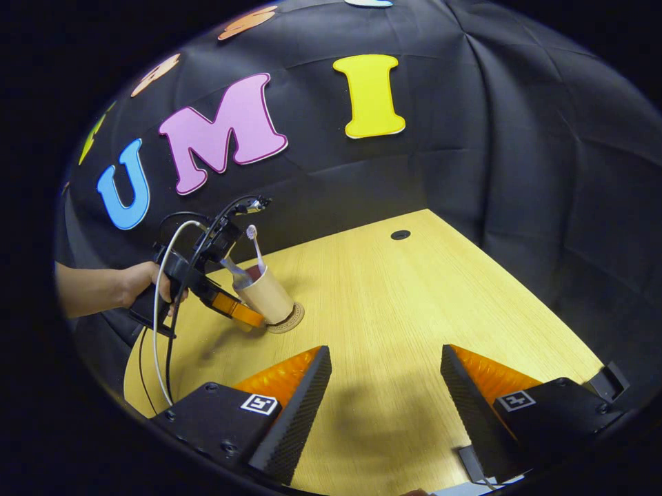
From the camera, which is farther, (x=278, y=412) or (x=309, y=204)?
(x=309, y=204)

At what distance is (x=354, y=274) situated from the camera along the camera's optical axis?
18.10 inches

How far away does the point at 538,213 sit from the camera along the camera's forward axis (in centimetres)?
40.3

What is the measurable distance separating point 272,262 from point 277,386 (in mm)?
582

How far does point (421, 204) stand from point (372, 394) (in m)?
0.607

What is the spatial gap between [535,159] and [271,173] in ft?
2.371

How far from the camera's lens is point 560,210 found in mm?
340

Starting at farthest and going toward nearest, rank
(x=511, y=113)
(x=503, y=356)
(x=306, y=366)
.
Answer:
(x=511, y=113)
(x=503, y=356)
(x=306, y=366)

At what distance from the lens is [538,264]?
447mm

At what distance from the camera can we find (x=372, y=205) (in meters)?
0.641

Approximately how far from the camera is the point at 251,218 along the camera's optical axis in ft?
2.111

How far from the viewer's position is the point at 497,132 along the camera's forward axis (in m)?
0.415

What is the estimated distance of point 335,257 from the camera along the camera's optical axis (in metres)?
0.551

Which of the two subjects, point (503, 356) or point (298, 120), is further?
point (298, 120)

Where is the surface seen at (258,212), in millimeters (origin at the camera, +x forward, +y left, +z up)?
(633, 220, 118)

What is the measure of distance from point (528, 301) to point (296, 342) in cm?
37.8

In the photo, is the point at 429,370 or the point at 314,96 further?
the point at 314,96

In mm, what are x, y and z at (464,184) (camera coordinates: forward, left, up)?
(563, -395, 229)

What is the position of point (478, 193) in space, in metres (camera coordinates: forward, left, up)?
(0.565, -0.453, 0.204)

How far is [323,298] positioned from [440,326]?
227 millimetres

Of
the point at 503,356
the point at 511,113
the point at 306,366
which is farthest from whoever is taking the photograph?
the point at 511,113

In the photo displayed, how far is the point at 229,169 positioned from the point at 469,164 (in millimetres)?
695

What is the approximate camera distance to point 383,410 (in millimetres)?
181
